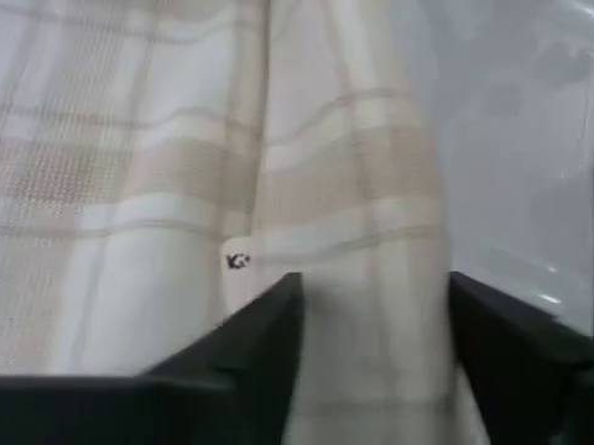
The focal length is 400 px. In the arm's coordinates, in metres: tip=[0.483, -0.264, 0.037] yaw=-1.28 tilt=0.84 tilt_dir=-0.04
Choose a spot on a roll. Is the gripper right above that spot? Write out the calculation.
Roll: at (363, 247)
Spot straight below the gripper: (372, 296)
Error right in the image ~ -0.005 m
Error up in the image ~ 0.011 m
Image right, in the arm's axes = (cos(yaw), sin(yaw)) = (cos(-1.28), sin(-1.28)) = (0.287, -0.958)
Image up, in the arm's axes = (-sin(yaw), cos(yaw)) = (0.958, 0.287)
Move = error right * image right + error up * image up = -0.005 * (0.287, -0.958) + 0.011 * (0.958, 0.287) = (0.009, 0.008) m
New position = tip + move = (0.483, -0.264) + (0.009, 0.008) = (0.492, -0.256) m
Distance to move = sqrt(0.009**2 + 0.008**2) = 0.012 m
Lined up (within 0.02 m)? 0.012 < 0.02, so yes
